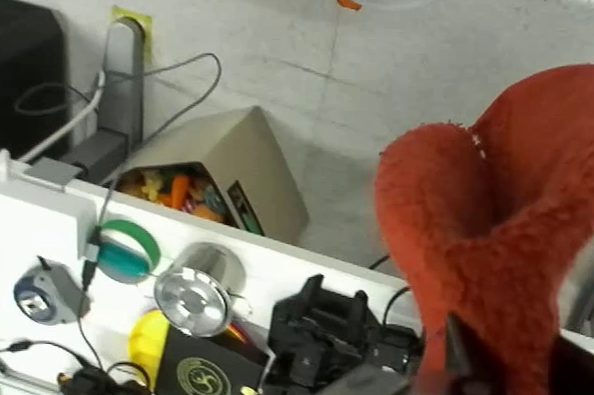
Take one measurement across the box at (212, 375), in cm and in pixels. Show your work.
True size ≈ 11.4 cm
Endpoints: (162, 357), (243, 386)
Size in the image = sqrt((243 - 162)^2 + (386 - 357)^2) = 86 px
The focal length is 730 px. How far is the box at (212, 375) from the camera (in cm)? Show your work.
Distance = focal length * true size / size in the image = 730 * 11.4 / 86 = 96.8 cm
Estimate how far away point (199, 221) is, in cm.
90.5
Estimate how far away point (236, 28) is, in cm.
139.1
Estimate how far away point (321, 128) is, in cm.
146.3
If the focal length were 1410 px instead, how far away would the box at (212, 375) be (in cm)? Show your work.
Distance = focal length * true size / size in the image = 1410 * 11.4 / 86 = 186.9 cm
